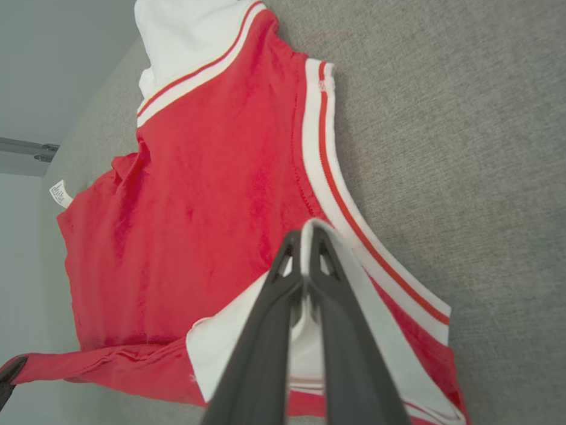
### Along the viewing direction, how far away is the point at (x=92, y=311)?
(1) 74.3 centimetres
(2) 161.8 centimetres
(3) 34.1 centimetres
3

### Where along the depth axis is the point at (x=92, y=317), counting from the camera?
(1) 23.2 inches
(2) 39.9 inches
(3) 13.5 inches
3

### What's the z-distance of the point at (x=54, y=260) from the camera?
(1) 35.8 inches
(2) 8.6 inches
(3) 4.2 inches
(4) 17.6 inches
4

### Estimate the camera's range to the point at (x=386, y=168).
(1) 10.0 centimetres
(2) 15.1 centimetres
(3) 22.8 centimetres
2

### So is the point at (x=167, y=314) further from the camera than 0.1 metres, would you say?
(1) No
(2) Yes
2

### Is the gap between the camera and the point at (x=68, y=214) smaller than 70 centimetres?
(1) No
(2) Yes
2

